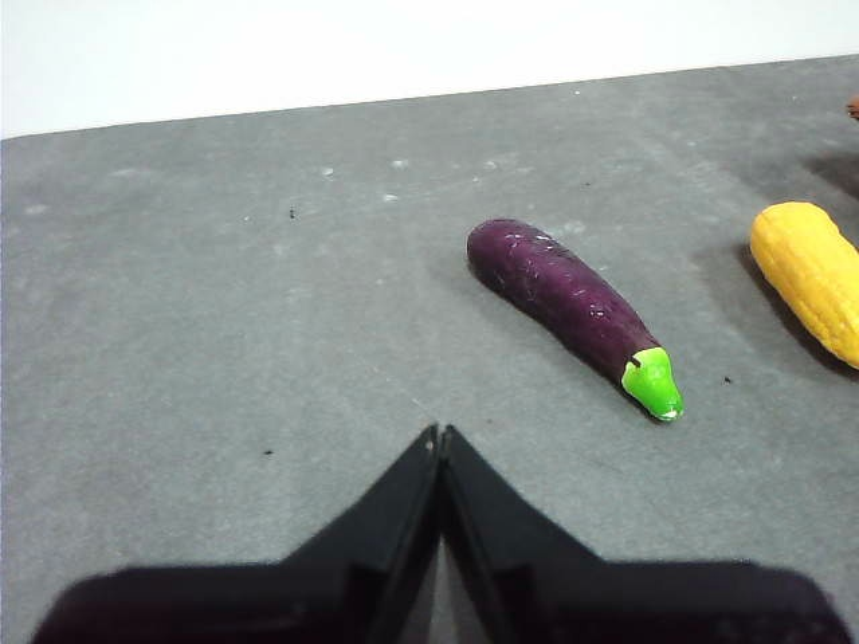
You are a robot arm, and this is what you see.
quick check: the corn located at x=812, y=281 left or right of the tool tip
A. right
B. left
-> A. right
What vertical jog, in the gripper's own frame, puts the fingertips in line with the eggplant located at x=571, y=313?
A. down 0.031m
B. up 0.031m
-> A. down 0.031m
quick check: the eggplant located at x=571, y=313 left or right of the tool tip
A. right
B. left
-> A. right
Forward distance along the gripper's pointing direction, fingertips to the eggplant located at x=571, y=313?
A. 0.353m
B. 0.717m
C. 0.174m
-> C. 0.174m
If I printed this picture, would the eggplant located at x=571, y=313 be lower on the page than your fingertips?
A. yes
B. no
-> B. no
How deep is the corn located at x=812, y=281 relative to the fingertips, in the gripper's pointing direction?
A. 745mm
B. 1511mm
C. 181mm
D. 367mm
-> C. 181mm
